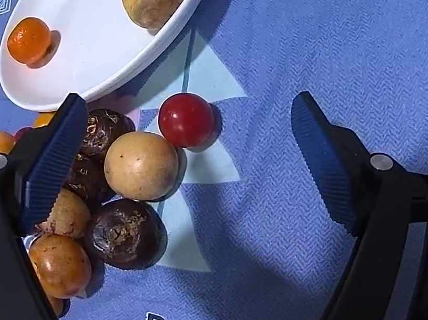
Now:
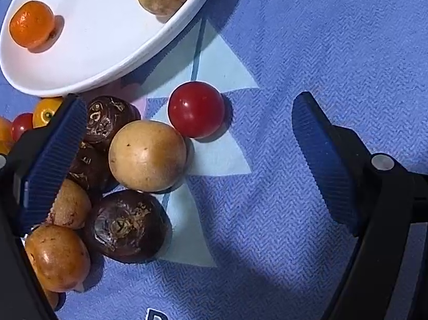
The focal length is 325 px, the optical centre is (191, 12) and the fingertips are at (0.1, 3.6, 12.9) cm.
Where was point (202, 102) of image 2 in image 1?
[190, 113]
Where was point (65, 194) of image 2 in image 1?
[64, 205]
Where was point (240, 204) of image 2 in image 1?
[230, 210]
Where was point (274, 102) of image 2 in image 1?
[262, 110]
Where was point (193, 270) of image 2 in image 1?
[189, 274]
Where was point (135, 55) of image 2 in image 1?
[127, 68]
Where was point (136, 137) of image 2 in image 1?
[129, 149]
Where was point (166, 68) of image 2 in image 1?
[158, 79]
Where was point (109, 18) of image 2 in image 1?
[103, 31]
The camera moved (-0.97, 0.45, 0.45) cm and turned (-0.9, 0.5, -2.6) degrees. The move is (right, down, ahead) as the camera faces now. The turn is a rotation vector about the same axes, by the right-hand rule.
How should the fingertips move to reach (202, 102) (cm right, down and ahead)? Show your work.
Match in image 1: (190, 113)
Lens distortion: small
Corrected for the turn = (190, 113) rotated by (0.9, -0.5, 2.6) degrees = (183, 107)
Shift in x = 183 - 202 = -19 px
Pixels from centre = 183 - 191 = -8 px
Depth = (focal length · move right - pixels from centre · move ahead) / shift = (325 · (-0.97) - (-8) · 0.45) / (-19) = (-315.25 - (-3.6)) / (-19) = -311.65 / (-19) = 16.4 cm
Right of the camera ≈ 0.6 cm
Down from the camera ≈ 4.7 cm
Offset = (right, down, depth) - fingertips = (0.6, 4.7, 16.4) - (0.1, 3.6, 12.9) = (0.5, 1.1, 3.5) cm
Between the fingers? no
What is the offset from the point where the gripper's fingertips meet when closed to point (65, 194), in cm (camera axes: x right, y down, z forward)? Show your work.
Match in image 1: (64, 205)
Lens distortion: too large to triangulate
Depth by eye ≈ 15.1 cm
Right of the camera ≈ -7.0 cm
Down from the camera ≈ 10.2 cm
Offset = (right, down, depth) - fingertips = (-7.0, 10.2, 15.1) - (0.1, 3.6, 12.9) = (-7.1, 6.6, 2.2) cm
Between the fingers? no
